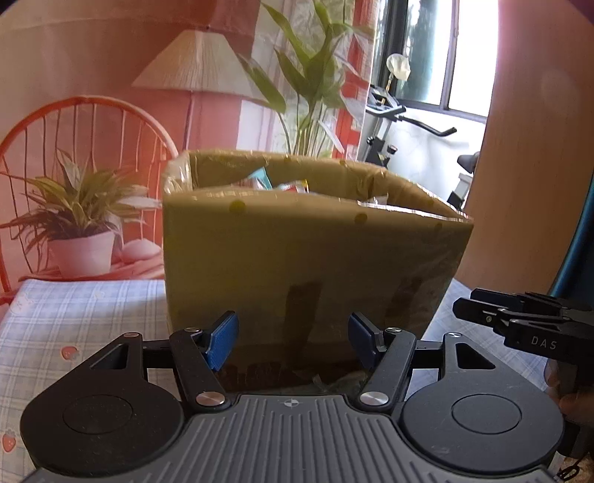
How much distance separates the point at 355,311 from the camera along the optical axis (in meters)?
0.251

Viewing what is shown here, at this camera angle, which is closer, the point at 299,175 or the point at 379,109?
the point at 299,175

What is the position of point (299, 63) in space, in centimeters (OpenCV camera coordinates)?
(1.9, -42.2, 52.3)

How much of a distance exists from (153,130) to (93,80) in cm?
15.4

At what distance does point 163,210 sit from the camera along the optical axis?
16.6 centimetres

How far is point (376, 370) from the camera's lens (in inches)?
2.82

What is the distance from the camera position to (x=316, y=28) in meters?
0.494

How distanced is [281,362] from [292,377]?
0.035m

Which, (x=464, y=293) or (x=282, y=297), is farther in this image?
(x=464, y=293)

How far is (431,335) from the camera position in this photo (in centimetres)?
40.0

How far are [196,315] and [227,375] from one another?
3.40 inches

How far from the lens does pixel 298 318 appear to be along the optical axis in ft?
0.774

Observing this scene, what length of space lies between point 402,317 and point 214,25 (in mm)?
562

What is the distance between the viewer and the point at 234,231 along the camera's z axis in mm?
182

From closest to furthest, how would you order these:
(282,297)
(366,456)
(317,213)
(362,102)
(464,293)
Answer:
(366,456) → (317,213) → (282,297) → (464,293) → (362,102)

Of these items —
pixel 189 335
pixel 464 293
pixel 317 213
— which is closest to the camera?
pixel 189 335

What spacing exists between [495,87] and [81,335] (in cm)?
95.3

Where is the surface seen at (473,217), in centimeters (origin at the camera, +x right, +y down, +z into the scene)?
(46.0, -8.4, 58.7)

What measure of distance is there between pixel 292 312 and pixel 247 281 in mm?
52

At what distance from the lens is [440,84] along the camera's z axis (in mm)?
1321

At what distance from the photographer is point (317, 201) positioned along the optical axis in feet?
0.621

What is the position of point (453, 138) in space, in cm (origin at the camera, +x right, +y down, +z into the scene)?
(83.4, -57.5, 115.8)

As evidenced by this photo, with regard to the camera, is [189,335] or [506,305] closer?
[189,335]
